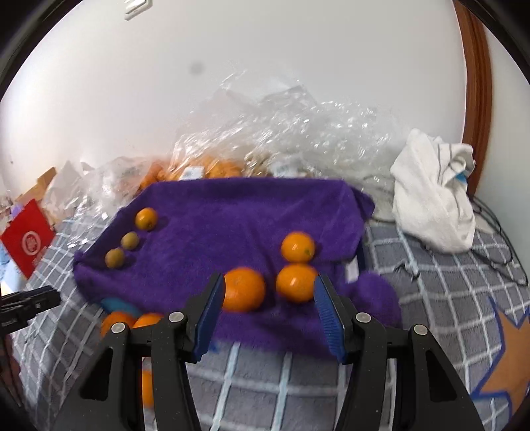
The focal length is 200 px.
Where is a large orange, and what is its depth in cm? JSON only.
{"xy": [295, 280], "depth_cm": 15.9}
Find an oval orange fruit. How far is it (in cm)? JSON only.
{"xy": [297, 246], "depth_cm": 18.9}
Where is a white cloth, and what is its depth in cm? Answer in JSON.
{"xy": [433, 208], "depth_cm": 17.3}
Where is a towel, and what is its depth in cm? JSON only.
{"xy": [214, 225], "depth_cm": 26.5}
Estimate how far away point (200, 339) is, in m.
0.07
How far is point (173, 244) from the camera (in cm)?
24.0
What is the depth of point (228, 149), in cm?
37.3
